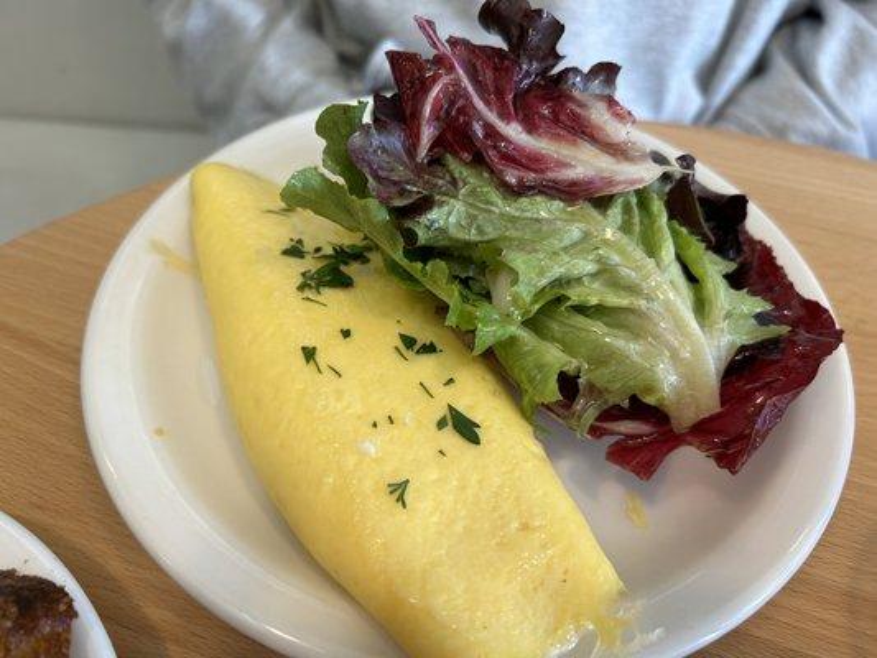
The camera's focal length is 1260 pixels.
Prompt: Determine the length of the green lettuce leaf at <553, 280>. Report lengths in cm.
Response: ~14.8 cm

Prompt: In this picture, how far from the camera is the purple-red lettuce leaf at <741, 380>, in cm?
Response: ~41.2 cm

